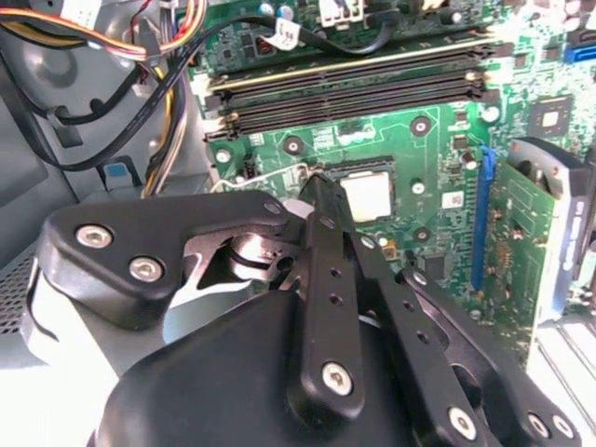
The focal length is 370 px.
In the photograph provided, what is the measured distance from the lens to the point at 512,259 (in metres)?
0.203

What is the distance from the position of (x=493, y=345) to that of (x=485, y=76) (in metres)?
0.143

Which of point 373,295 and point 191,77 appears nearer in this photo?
point 373,295

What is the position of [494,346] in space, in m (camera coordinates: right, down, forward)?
(0.055, 0.035, 0.101)

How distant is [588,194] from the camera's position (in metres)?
0.157

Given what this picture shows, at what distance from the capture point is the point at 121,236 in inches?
2.97

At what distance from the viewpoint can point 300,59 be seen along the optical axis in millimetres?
194

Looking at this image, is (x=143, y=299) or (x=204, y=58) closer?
(x=143, y=299)

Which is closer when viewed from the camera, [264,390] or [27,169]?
[264,390]

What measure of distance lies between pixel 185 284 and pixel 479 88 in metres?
0.177

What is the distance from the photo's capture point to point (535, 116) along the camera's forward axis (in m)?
0.208

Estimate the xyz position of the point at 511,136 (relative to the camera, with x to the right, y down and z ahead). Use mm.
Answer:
(127, -50, 216)

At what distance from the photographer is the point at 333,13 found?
166 millimetres

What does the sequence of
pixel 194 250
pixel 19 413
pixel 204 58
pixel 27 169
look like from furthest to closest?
1. pixel 27 169
2. pixel 204 58
3. pixel 19 413
4. pixel 194 250

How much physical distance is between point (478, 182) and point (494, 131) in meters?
0.032

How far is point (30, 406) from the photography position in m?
0.126

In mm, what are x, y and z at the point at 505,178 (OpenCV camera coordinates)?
(113, -23, 199)

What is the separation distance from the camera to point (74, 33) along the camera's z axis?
0.157 metres

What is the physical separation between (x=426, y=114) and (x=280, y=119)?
0.084 metres

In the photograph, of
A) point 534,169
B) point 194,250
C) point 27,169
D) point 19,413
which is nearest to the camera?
point 194,250

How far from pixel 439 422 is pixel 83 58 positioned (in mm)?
250

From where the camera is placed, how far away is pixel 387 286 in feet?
0.329
